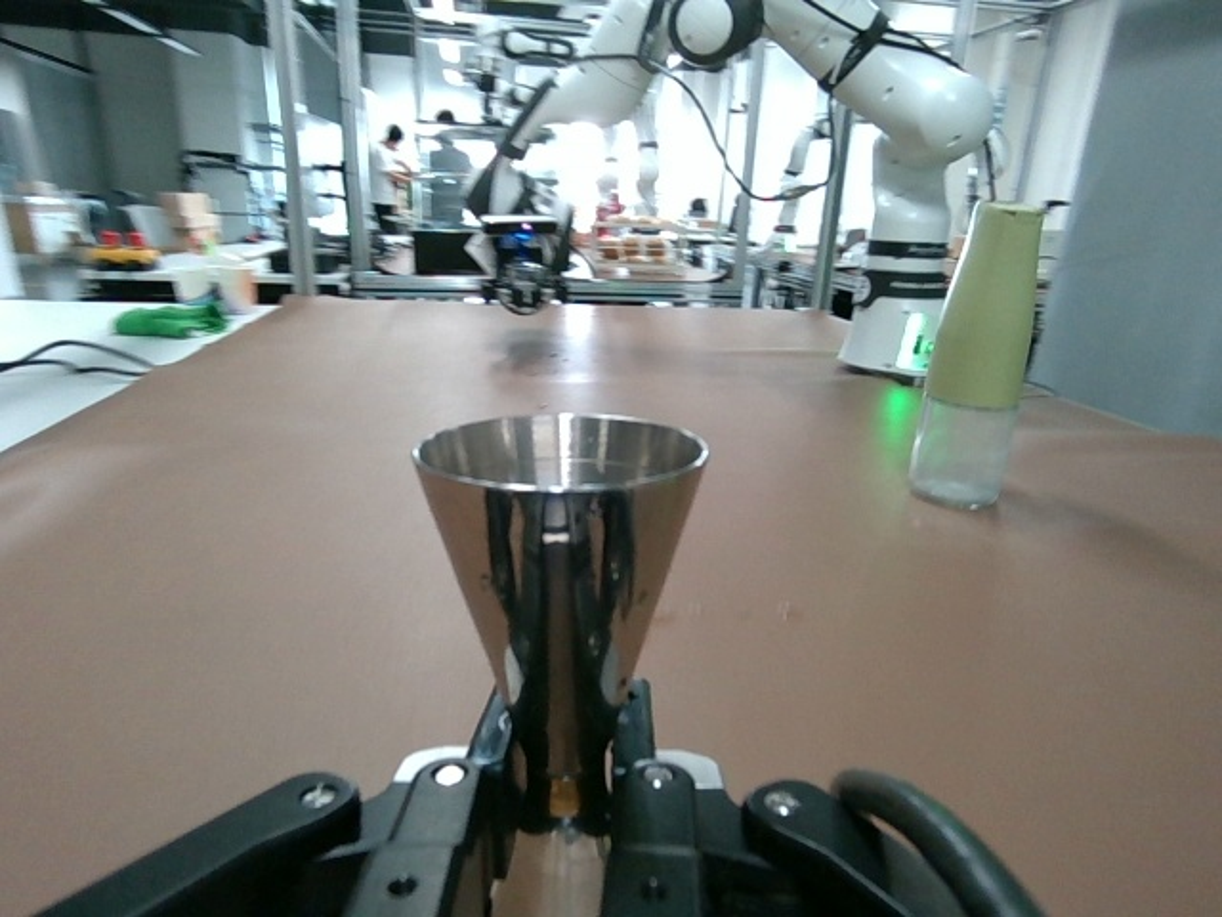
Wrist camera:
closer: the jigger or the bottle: The jigger.
